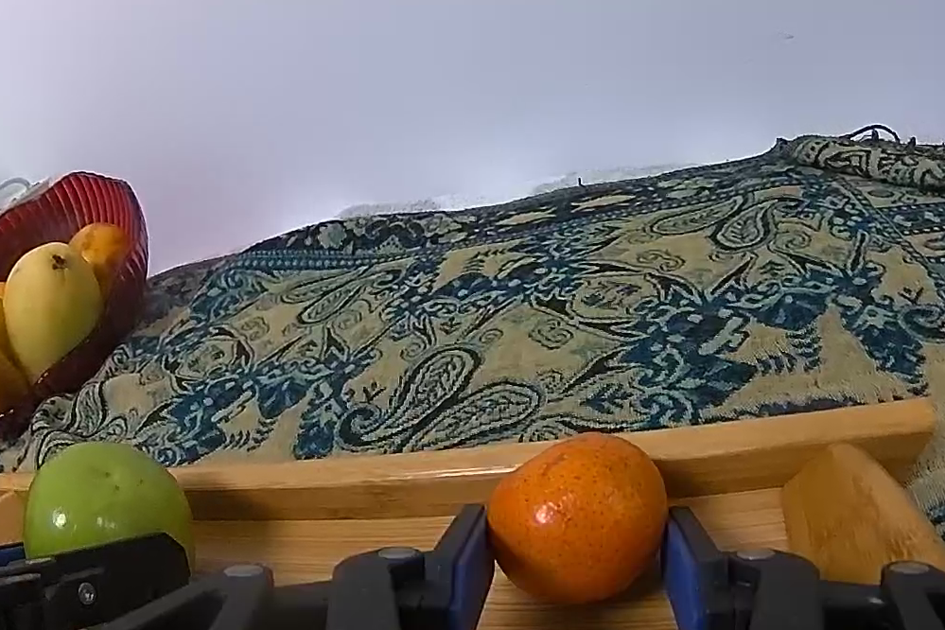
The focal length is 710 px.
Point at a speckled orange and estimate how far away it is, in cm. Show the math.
Position in the image: (577, 515)
Edges: (555, 443), (607, 600)
Size in the image = √((607 − 555)² + (600 − 443)²) = 165 px
Physical size ≈ 3.2 cm
Distance = focal length × physical size / size in the image = 710 × 3.2 / 165 = 13.8 cm
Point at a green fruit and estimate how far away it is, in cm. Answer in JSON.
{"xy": [104, 505], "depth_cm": 16.1}
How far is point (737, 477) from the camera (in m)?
0.182
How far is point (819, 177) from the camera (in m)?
0.391
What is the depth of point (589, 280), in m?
0.329
